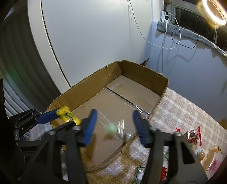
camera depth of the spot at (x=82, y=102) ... 23.1 cm
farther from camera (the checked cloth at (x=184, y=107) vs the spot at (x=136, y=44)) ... the spot at (x=136, y=44)
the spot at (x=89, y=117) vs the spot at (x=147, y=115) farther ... the spot at (x=147, y=115)
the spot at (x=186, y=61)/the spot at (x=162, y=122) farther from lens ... the spot at (x=186, y=61)
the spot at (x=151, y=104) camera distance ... 20.9 cm
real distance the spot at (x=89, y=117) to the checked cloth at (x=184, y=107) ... 25.4 cm
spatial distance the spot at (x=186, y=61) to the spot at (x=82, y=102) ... 66.1 cm
